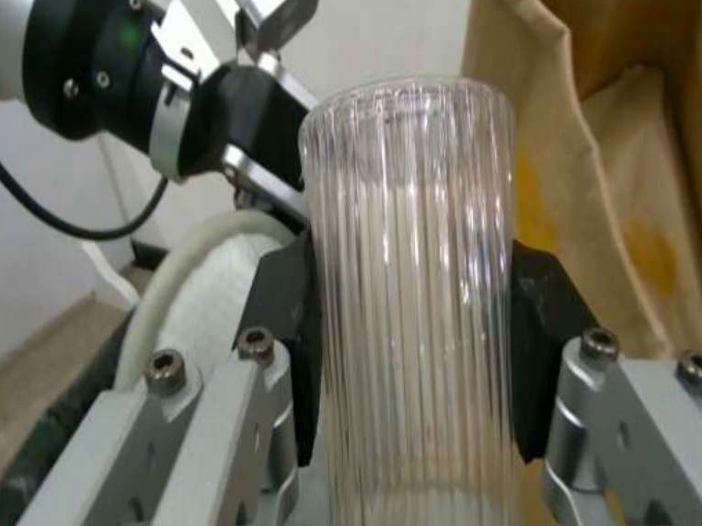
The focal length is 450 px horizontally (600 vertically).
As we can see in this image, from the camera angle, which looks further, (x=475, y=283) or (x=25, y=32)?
(x=25, y=32)

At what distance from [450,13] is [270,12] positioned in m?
0.395

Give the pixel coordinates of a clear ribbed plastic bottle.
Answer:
[411,291]

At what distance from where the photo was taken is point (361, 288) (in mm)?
103

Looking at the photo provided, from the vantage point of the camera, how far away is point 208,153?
8.59 inches

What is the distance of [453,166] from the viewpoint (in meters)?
0.102

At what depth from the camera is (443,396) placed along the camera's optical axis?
0.101 m

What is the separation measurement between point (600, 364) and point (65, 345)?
1161mm

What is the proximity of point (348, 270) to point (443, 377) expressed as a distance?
0.093 feet

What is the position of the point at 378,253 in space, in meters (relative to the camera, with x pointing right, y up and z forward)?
(0.006, 0.002, 0.101)

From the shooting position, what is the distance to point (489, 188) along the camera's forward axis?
0.104m

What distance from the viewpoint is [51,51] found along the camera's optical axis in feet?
0.621

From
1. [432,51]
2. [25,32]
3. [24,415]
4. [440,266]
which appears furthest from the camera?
[24,415]

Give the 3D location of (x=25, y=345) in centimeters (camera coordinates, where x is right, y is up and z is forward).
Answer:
(-72.7, -13.8, 101.6)

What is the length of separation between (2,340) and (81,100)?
3.265ft

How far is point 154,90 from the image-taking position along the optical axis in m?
0.202

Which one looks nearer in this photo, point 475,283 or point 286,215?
point 475,283

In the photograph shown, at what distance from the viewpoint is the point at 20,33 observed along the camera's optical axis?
0.188 meters
